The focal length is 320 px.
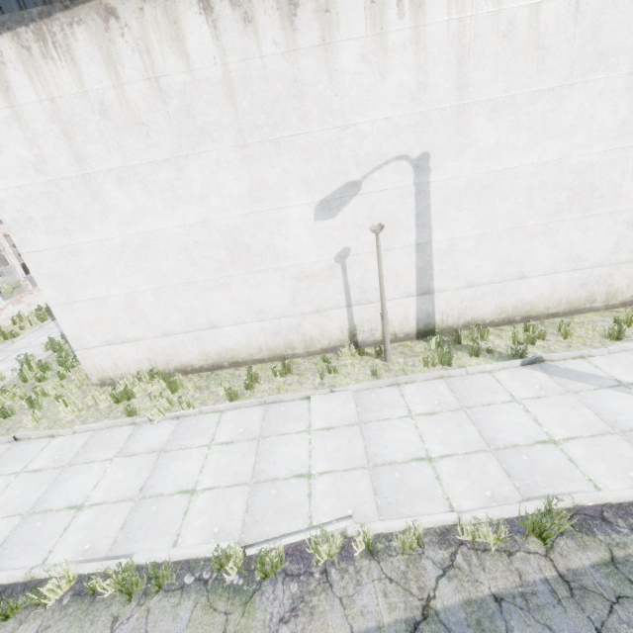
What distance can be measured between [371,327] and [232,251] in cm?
403

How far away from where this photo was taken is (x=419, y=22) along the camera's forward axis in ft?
19.4

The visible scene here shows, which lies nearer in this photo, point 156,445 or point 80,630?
point 80,630

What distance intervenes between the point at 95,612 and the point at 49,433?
488 centimetres

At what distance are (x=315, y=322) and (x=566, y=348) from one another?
5879mm

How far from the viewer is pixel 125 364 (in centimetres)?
873

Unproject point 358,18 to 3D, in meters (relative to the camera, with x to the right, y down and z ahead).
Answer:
(0.78, -5.52, 5.86)

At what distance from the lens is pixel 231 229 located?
289 inches

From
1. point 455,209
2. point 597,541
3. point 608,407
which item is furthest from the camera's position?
point 455,209

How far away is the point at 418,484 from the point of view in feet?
15.9

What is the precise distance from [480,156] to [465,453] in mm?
6039

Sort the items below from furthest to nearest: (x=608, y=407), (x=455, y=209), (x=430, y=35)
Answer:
(x=455, y=209), (x=430, y=35), (x=608, y=407)

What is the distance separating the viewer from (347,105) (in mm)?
6402

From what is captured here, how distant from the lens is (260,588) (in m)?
3.92

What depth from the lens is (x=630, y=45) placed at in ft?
20.1

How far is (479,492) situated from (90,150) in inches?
374

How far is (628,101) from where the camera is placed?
6.50 m

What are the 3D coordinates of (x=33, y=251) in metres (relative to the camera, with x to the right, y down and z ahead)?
(-6.65, -1.52, 7.43)

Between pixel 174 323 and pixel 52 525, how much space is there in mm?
4505

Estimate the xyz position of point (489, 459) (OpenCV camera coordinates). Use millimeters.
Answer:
(2735, 2265, 5016)

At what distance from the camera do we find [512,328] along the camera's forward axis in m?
8.34

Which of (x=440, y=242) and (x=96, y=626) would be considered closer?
(x=96, y=626)

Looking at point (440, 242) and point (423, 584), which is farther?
point (440, 242)
